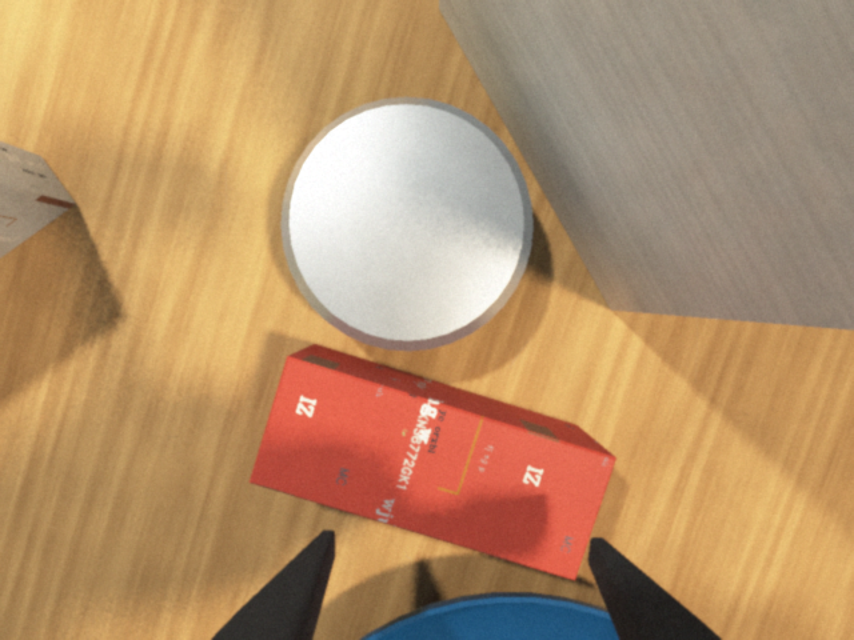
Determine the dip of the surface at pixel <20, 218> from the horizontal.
90 deg
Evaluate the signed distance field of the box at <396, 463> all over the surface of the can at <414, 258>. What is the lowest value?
10 millimetres
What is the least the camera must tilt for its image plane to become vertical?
87 deg
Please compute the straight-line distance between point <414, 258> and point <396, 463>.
67 millimetres
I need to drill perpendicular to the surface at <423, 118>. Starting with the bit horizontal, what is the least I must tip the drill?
90 deg
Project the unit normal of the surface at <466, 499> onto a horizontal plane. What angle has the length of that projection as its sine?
0 deg
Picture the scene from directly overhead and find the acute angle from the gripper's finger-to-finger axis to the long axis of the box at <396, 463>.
16 deg
